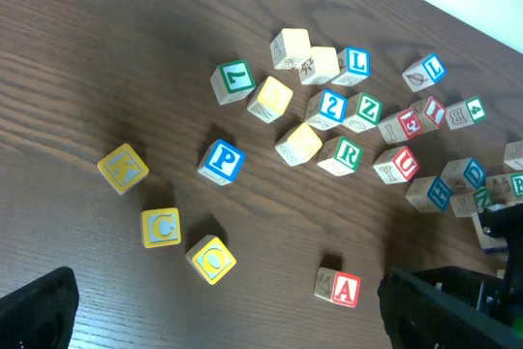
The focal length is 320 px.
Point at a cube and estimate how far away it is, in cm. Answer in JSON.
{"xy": [123, 169], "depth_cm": 25.4}
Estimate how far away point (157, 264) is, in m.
0.281
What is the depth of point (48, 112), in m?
0.270
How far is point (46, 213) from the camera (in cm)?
26.0
